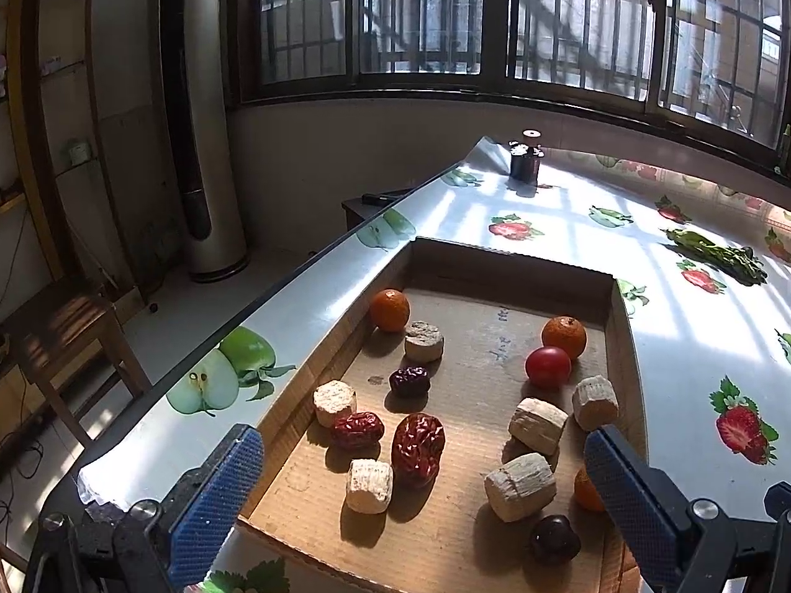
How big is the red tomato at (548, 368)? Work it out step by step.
Physical size ≈ 2.9 cm
Edge pixels: (548, 346), (548, 389)
Size in pixels = 389 - 346 = 43 px
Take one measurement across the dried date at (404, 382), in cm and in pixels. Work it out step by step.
Physical size ≈ 2.6 cm
Edge pixels: (390, 384), (429, 379)
Size in pixels = √((429 - 390)² + (384 - 379)²) = 39 px
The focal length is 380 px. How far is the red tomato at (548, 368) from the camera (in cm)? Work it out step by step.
Distance = focal length × physical size / size in pixels = 380 × 2.9 / 43 = 25.6 cm
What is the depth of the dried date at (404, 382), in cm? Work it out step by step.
Distance = focal length × physical size / size in pixels = 380 × 2.6 / 39 = 25.3 cm
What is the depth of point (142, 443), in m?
0.187
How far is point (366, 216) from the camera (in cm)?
119.8
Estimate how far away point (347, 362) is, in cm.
27.3
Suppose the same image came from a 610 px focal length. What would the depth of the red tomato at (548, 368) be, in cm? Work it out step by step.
Distance = focal length × physical size / size in pixels = 610 × 2.9 / 43 = 41.1 cm
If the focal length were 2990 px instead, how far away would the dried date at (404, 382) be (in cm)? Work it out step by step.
Distance = focal length × physical size / size in pixels = 2990 × 2.6 / 39 = 199.3 cm
